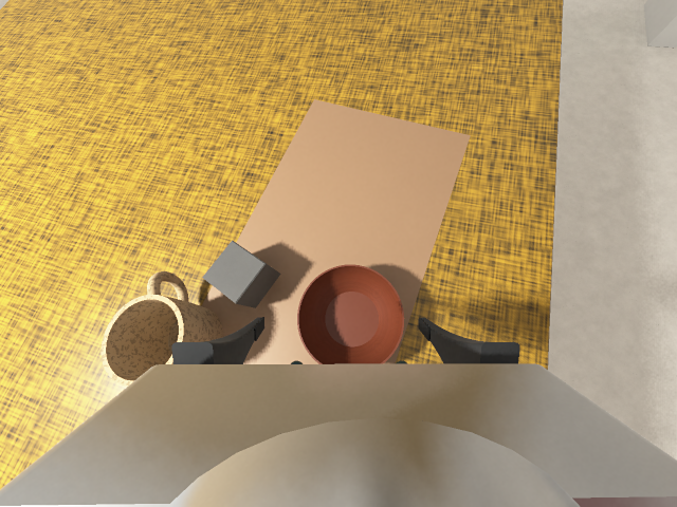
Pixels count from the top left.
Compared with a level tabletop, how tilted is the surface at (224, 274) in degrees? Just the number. 0
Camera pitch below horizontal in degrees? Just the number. 71
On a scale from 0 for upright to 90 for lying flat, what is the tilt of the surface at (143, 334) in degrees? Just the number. 4
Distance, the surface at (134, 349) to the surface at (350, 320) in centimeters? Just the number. 20.7
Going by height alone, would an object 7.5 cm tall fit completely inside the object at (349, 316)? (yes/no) no
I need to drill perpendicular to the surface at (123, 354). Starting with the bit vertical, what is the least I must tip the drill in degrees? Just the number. 88
